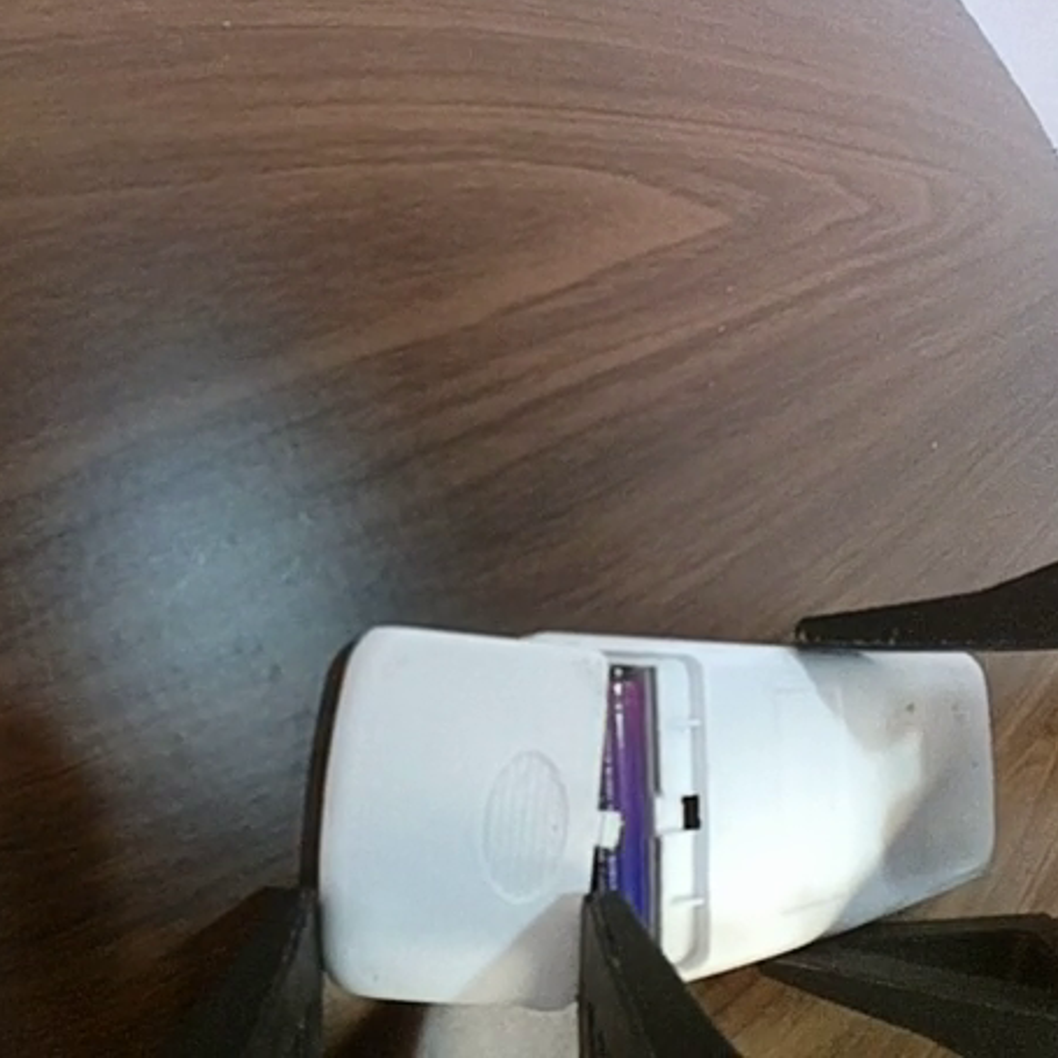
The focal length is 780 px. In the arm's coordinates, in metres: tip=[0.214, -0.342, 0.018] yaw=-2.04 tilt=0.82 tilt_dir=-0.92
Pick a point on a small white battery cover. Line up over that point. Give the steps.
Small white battery cover: pixel (463, 819)
Where the gripper would land: (449, 928)
Gap right in the picture ≈ 0.000 m
Gap up in the picture ≈ 0.015 m
Picture right, in the arm's axes = (cos(yaw), sin(yaw)) = (cos(-2.04), sin(-2.04)) = (-0.452, -0.892)
Picture up, in the arm's axes = (-sin(yaw), cos(yaw)) = (0.892, -0.452)
Move = gap right × picture right + gap up × picture up = 0.000 × (-0.452, -0.892) + 0.015 × (0.892, -0.452) = (0.013, -0.007) m
Target = tip + move = (0.214, -0.342) + (0.013, -0.007) = (0.227, -0.349) m
Length of the move = √(0.013² + (-0.007)²) = 0.015 m
Lined up before moving (within 0.02 m)? 0.015 < 0.02, so yes
